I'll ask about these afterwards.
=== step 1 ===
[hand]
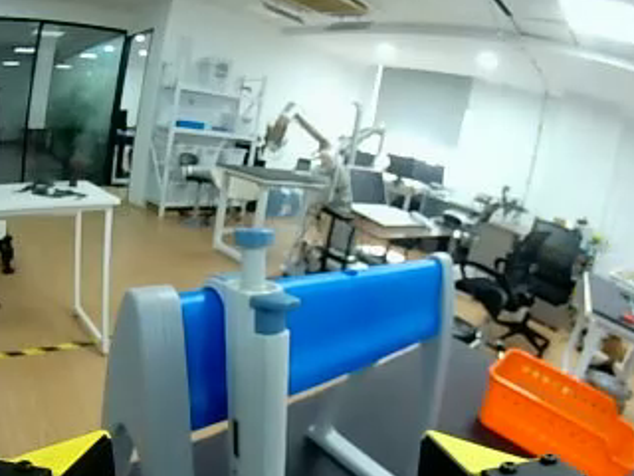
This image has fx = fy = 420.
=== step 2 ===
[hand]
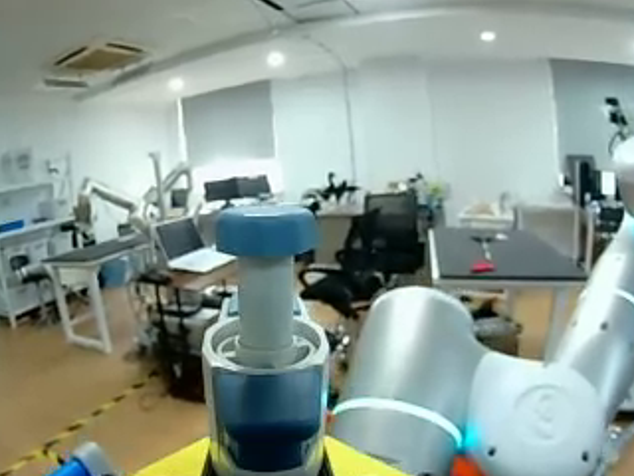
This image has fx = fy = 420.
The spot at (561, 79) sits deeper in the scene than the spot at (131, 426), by 242 cm.
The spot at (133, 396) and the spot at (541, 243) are 260 cm apart.
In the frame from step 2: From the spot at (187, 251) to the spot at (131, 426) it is 105 cm.
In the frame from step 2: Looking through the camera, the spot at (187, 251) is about 234 cm away.
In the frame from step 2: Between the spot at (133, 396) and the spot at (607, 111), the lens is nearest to the spot at (607, 111).
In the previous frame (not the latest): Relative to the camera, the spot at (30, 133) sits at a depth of 440 cm.
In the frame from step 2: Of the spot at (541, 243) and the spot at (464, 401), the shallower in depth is the spot at (464, 401).
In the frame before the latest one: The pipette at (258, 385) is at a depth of 18 cm.
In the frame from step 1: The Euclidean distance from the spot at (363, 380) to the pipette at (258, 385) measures 50 cm.
